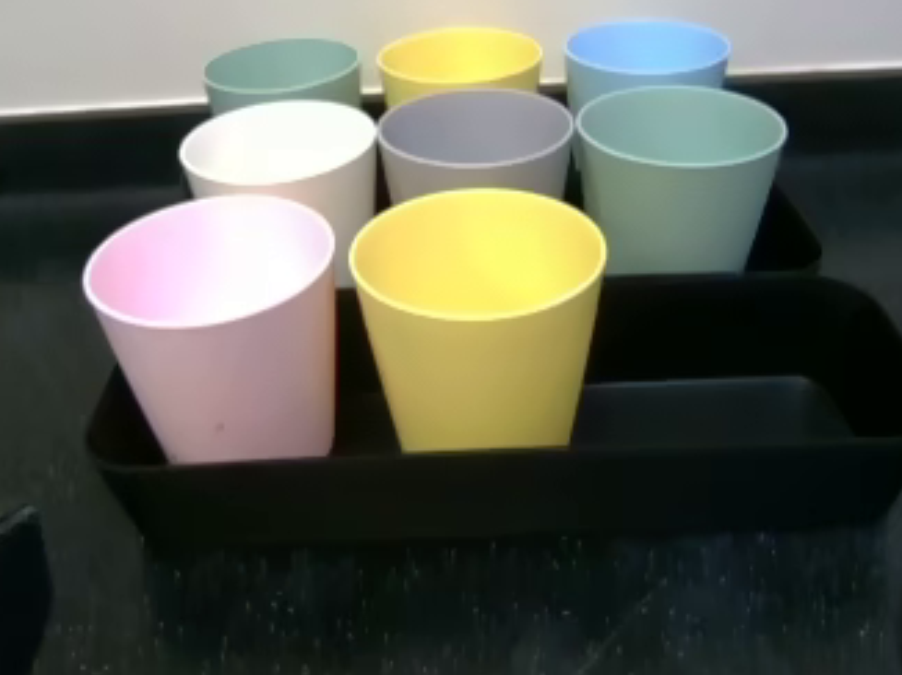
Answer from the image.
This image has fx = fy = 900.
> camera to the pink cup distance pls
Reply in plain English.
Approximately 25.0 cm.
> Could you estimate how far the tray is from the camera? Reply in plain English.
Depth: 33.7 cm.
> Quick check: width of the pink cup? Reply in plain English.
About 6.8 cm, judging by the image.
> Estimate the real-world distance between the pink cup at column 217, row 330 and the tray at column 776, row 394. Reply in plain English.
I'd say 21.1 cm.
